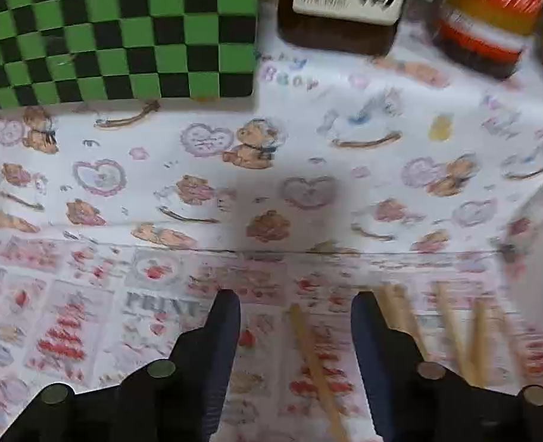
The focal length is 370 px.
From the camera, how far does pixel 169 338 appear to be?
0.225 m

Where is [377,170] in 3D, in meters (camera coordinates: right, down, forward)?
(0.064, -0.031, 0.214)

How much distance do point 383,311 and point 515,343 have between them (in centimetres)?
11.5

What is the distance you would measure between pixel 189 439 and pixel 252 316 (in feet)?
0.573

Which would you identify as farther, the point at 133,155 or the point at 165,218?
the point at 165,218

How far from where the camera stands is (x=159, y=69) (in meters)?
0.139

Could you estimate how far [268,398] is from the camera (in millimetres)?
202

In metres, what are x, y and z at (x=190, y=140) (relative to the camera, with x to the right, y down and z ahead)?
(-0.044, -0.043, 0.193)

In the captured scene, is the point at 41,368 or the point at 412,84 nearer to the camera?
the point at 412,84

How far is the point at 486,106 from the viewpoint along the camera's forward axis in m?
0.175

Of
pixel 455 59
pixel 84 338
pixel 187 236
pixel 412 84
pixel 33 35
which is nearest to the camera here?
pixel 33 35

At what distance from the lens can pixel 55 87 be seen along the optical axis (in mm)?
140

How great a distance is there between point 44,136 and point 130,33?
0.337 ft

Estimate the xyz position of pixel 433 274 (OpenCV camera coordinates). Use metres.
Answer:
(0.128, 0.044, 0.269)

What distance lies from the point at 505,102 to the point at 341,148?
4.13 inches

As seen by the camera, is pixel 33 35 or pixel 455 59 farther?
pixel 455 59

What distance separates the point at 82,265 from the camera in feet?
0.831

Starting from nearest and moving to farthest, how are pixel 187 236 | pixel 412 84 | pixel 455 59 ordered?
pixel 412 84 → pixel 455 59 → pixel 187 236

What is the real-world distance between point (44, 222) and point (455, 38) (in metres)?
0.315

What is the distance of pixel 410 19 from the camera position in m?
0.219

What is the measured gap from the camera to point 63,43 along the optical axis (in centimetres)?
12.3

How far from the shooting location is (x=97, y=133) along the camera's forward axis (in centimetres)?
18.5

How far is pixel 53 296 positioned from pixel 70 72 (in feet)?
0.566
